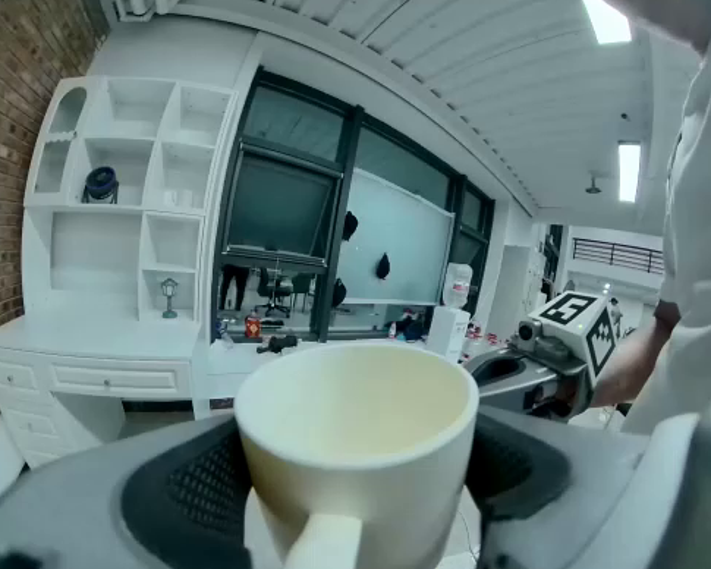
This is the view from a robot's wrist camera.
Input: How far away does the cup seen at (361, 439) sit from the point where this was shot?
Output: It's roughly 11 cm from the lens.
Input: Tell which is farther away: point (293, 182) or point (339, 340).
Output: It's point (339, 340).
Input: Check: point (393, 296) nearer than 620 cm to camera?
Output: yes
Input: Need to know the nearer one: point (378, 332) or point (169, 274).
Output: Going with point (169, 274).
